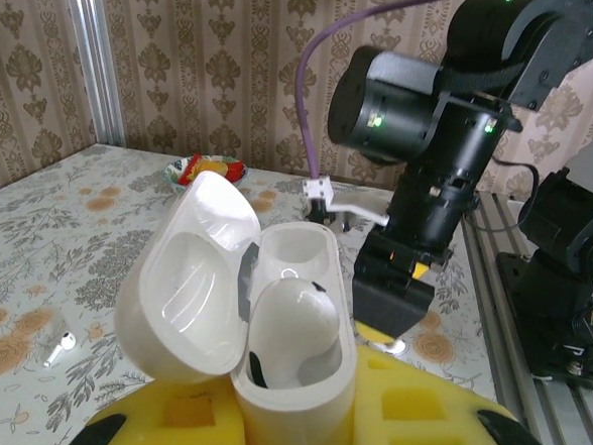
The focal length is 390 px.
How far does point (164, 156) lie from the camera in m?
0.757

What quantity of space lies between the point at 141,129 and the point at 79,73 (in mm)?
150

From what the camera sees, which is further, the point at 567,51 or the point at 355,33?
the point at 355,33

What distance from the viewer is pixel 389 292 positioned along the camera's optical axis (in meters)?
0.295

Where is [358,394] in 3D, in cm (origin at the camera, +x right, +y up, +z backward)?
(1.1, -3.2, -7.2)

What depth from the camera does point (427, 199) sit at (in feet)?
0.967

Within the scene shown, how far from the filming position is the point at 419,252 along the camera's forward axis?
0.948 feet

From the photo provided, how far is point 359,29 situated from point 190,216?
633mm

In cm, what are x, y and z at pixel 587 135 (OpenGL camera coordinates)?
(46.2, 13.8, -62.2)

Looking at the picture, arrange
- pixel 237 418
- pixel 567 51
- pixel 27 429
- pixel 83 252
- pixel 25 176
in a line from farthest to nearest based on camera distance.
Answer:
1. pixel 25 176
2. pixel 83 252
3. pixel 27 429
4. pixel 567 51
5. pixel 237 418

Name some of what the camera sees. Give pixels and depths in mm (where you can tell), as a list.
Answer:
- charging case [306,385]
- lid [185,285]: 75 mm

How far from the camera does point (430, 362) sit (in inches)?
14.54

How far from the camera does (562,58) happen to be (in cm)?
23.6

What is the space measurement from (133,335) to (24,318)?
41.0 cm

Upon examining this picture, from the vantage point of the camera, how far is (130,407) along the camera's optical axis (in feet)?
0.225

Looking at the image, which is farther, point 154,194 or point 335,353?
point 154,194

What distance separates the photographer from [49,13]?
660 mm

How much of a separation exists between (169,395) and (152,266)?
0.025 m
